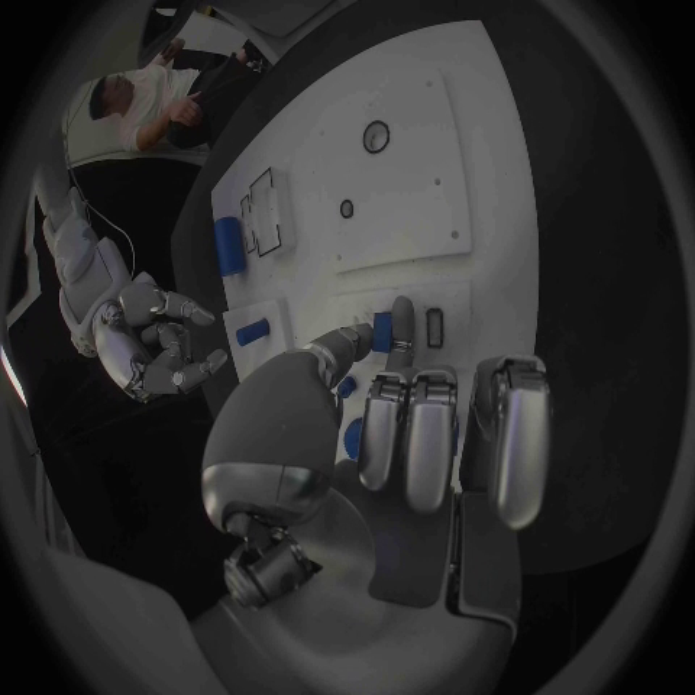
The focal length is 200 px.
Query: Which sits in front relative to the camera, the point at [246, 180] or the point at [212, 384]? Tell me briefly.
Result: That would be the point at [246, 180].
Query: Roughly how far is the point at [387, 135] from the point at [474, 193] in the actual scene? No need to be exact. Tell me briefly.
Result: About 0.07 m.
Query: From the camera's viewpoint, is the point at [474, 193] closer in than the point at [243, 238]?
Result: yes
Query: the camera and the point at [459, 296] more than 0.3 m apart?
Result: no
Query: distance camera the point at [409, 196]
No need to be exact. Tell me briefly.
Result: About 0.12 m.
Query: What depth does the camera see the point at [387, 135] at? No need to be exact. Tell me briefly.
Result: I'd say 0.11 m.
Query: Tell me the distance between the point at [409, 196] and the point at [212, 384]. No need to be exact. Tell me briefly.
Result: 0.57 m
